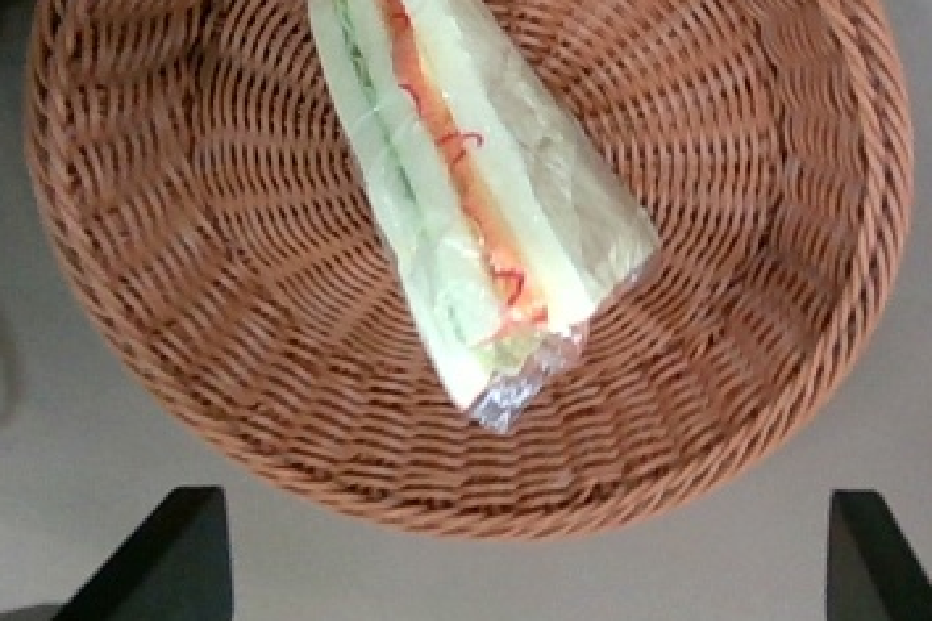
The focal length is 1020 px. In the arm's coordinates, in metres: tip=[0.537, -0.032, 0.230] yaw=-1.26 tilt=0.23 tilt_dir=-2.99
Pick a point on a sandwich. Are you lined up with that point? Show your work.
Sandwich: at (462, 167)
Spot straight below the gripper: (594, 92)
Offset right in the picture ≈ -0.035 m
Offset up in the picture ≈ 0.003 m
Picture right, in the arm's axes = (cos(yaw), sin(yaw)) = (cos(-1.26), sin(-1.26)) = (0.306, -0.952)
Picture up, in the arm's axes = (-sin(yaw), cos(yaw)) = (0.952, 0.306)
Move = offset right × picture right + offset up × picture up = -0.035 × (0.306, -0.952) + 0.003 × (0.952, 0.306) = (-0.008, 0.034) m
Target = tip + move = (0.537, -0.032) + (-0.008, 0.034) = (0.529, 0.002) m
Distance to move = √((-0.008)² + 0.034²) = 0.035 m
Lined up (within 0.02 m)? 0.035 ≥ 0.02, so no
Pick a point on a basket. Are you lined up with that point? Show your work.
Basket: at (830, 59)
Spot straight below the gripper: (594, 92)
Offset right in the picture ≈ 0.076 m
Offset up in the picture ≈ 0.021 m
Picture right, in the arm's axes = (cos(yaw), sin(yaw)) = (cos(-1.26), sin(-1.26)) = (0.306, -0.952)
Picture up, in the arm's axes = (-sin(yaw), cos(yaw)) = (0.952, 0.306)
Move = offset right × picture right + offset up × picture up = 0.076 × (0.306, -0.952) + 0.021 × (0.952, 0.306) = (0.043, -0.066) m
Target = tip + move = (0.537, -0.032) + (0.043, -0.066) = (0.580, -0.098) m
Distance to move = √(0.043² + (-0.066)²) = 0.079 m
Lined up (within 0.02 m)? 0.079 ≥ 0.02, so no
